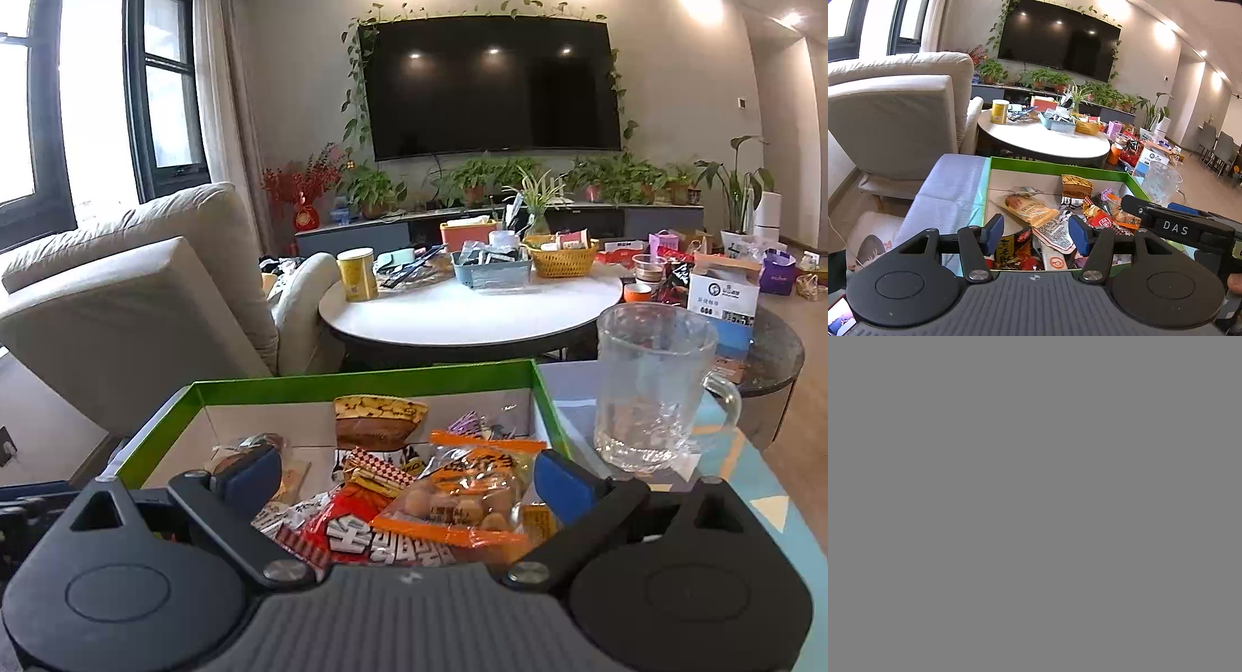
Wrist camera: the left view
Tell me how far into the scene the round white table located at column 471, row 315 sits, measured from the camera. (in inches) 31.6 in
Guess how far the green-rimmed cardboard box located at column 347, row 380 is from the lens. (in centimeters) 29.9 cm
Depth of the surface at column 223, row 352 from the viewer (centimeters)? 62.0 cm
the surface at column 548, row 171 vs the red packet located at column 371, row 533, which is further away the surface at column 548, row 171
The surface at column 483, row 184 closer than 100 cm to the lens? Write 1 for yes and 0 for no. 0
